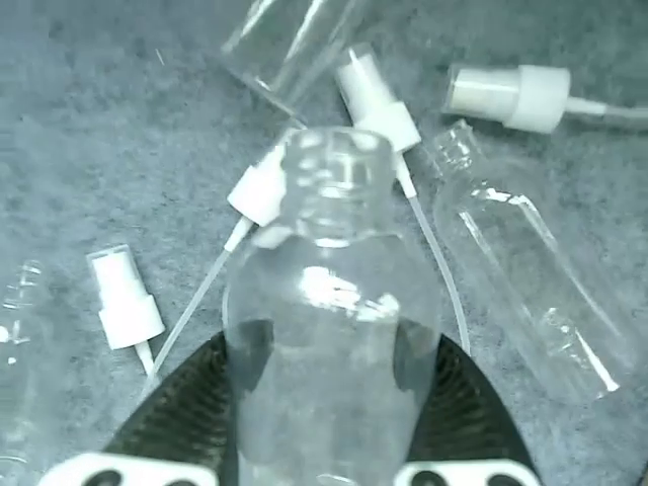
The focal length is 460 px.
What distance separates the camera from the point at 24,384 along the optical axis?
0.220 metres

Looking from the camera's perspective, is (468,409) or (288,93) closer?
(468,409)

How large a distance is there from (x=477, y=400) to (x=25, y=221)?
8.07 inches

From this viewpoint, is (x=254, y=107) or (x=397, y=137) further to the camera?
(x=254, y=107)

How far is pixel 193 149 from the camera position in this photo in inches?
7.65

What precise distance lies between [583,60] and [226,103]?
0.142 meters

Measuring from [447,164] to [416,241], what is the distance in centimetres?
3.5

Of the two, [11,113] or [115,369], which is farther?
[115,369]

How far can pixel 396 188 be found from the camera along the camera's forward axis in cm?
19.3

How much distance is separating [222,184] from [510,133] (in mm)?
121

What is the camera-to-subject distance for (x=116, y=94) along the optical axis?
19.2 centimetres

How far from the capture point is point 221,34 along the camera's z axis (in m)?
0.185

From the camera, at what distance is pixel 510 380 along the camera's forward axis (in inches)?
8.05

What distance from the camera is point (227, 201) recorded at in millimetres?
198

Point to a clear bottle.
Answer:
[330, 305]

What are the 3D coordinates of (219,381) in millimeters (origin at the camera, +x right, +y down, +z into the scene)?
(-26, 30, 101)

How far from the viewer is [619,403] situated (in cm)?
20.2

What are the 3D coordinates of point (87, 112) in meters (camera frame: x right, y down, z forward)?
(-0.105, -0.055, 0.194)
